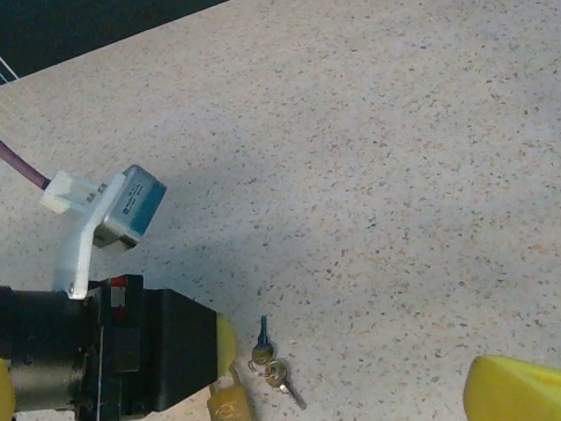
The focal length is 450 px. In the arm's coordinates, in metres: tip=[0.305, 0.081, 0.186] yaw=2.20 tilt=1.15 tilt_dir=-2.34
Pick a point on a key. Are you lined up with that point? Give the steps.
Key: at (277, 379)
Spot straight below the gripper: below the image
Gap right in the image ≈ -0.040 m
Gap up in the image ≈ 0.057 m
Image right, in the arm's axes = (cos(yaw), sin(yaw)) = (cos(2.20), sin(2.20)) = (-0.589, 0.808)
Image up, in the arm's axes = (-sin(yaw), cos(yaw)) = (-0.808, -0.589)
Move = gap right * image right + gap up * image up = -0.040 * (-0.589, 0.808) + 0.057 * (-0.808, -0.589) = (-0.022, -0.066) m
Target = tip + move = (0.305, 0.081) + (-0.022, -0.066) = (0.283, 0.015) m
Distance to move = sqrt((-0.022)^2 + (-0.066)^2) = 0.070 m
Lined up (within 0.02 m)? 0.070 >= 0.02, so no
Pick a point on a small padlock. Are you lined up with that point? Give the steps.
Small padlock: at (230, 406)
Spot straight below the gripper: below the image
Gap right in the image ≈ -0.065 m
Gap up in the image ≈ 0.043 m
Image right, in the arm's axes = (cos(yaw), sin(yaw)) = (cos(2.20), sin(2.20)) = (-0.589, 0.808)
Image up, in the arm's axes = (-sin(yaw), cos(yaw)) = (-0.808, -0.589)
Move = gap right * image right + gap up * image up = -0.065 * (-0.589, 0.808) + 0.043 * (-0.808, -0.589) = (0.004, -0.078) m
Target = tip + move = (0.305, 0.081) + (0.004, -0.078) = (0.309, 0.003) m
Distance to move = sqrt(0.004^2 + (-0.078)^2) = 0.078 m
Lined up (within 0.02 m)? 0.078 >= 0.02, so no
